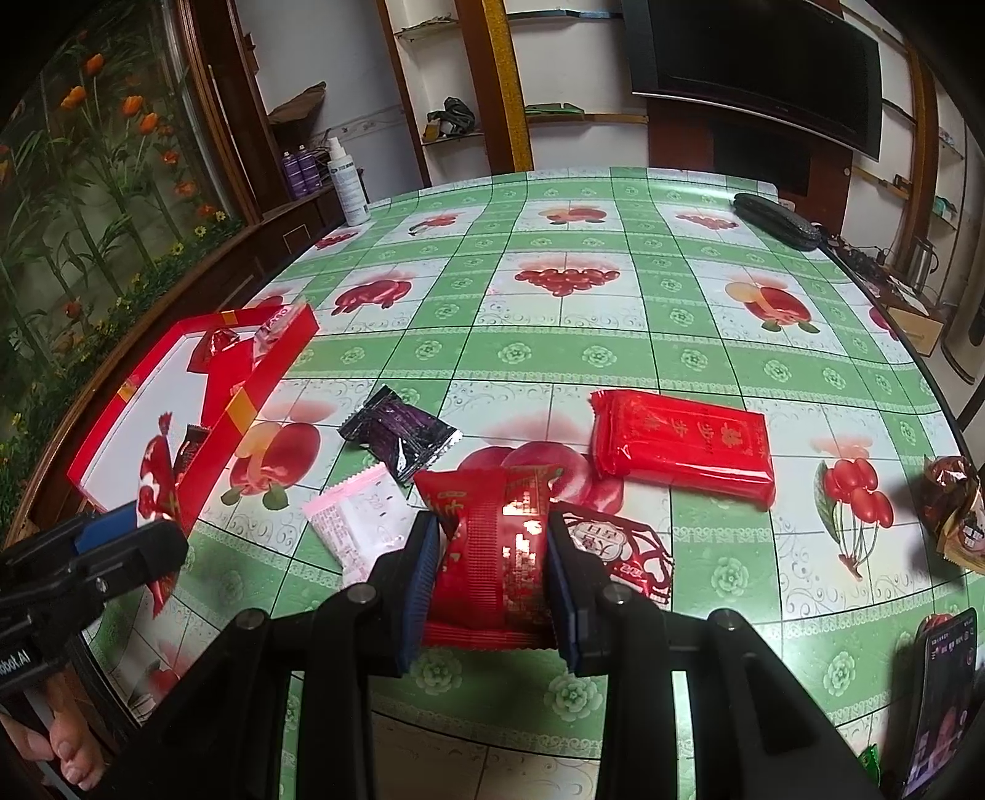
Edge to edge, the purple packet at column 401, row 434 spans thirty-eight millimetres.
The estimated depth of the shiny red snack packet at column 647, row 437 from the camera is one hundred seventy-nine millimetres.
